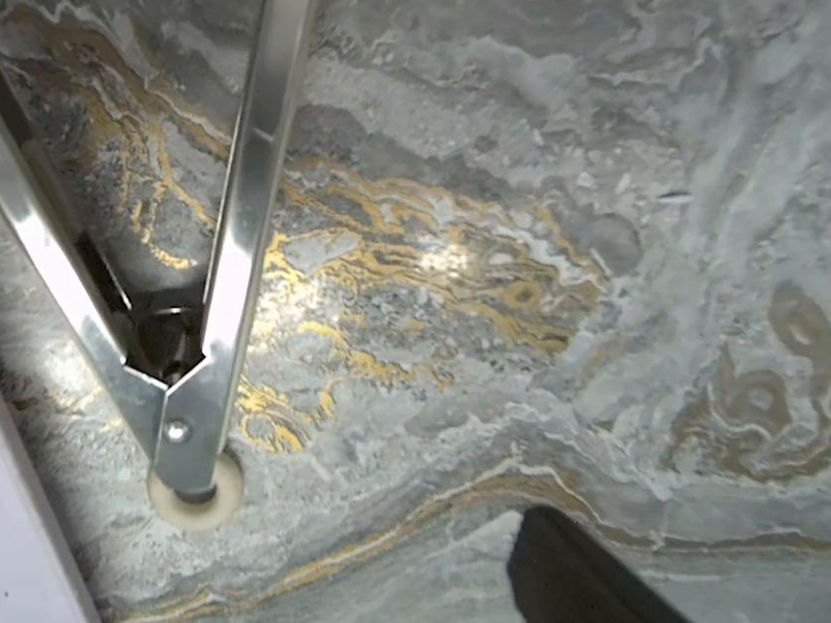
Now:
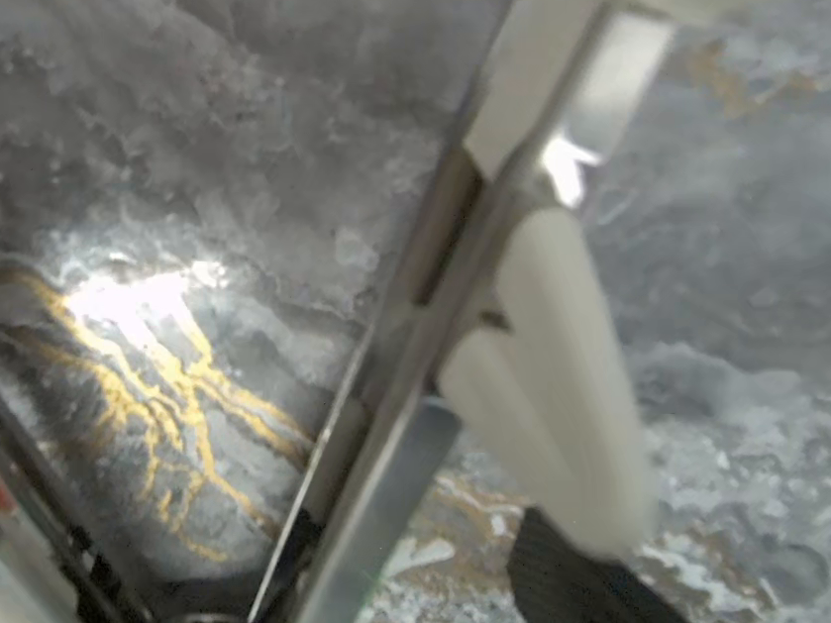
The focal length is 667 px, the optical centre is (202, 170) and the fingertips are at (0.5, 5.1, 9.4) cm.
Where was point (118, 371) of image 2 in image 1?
[97, 93]
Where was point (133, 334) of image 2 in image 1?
[106, 58]
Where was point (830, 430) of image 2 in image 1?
[606, 103]
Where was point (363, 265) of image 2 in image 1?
out of view
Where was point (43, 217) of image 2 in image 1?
out of view
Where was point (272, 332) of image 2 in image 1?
[204, 49]
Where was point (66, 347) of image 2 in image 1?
[60, 74]
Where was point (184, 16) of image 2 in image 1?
out of view
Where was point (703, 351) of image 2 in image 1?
[503, 41]
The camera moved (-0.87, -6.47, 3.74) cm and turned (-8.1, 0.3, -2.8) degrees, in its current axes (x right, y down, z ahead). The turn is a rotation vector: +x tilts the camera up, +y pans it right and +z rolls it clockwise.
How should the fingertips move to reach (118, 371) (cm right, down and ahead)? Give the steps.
Same point in image 1: (97, 93)
Lens distortion: small
With the camera's turn undone = (97, 93) rotated by (8.1, -0.3, 2.8) degrees = (97, -10)
Disparity in y = -10 − 371 = -381 px
Pixels from centre = -10 − 170 = -180 px
Depth = (focal length × move down − pixels from centre × move ahead) ÷ disparity = (667 × (-6.47) − (-180) × 3.74) ÷ (-381) = (-4315.49 − (-673.2)) ÷ (-381) = -3642.29 ÷ (-381) = 9.6 cm
Right of the camera ≈ -1.2 cm
Down from the camera ≈ 2.7 cm
Offset = (right, down, depth) − fingertips = (-1.2, 2.7, 9.6) − (0.5, 5.1, 9.4) = (-1.7, -2.4, 0.2) cm
If I closed now, would that point be between the fingertips? no
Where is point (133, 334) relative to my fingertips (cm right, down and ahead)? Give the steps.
Same point in image 1: (106, 58)
Lens distortion: small
With the camera's turn undone = (106, 58) rotated by (8.1, -0.3, 2.8) degrees = (107, -47)
Disparity in y = -47 − 334 = -381 px
Pixels from centre = -47 − 170 = -217 px
Depth = (focal length × move down − pixels from centre × move ahead) ÷ disparity = (667 × (-6.47) − (-217) × 3.74) ÷ (-381) = (-4315.49 − (-811.58)) ÷ (-381) = -3503.91 ÷ (-381) = 9.2 cm
Right of the camera ≈ -1.0 cm
Down from the camera ≈ 2.1 cm
Offset = (right, down, depth) − fingertips = (-1.0, 2.1, 9.2) − (0.5, 5.1, 9.4) = (-1.5, -3.0, -0.2) cm
If I closed now, would that point be between the fingertips? no
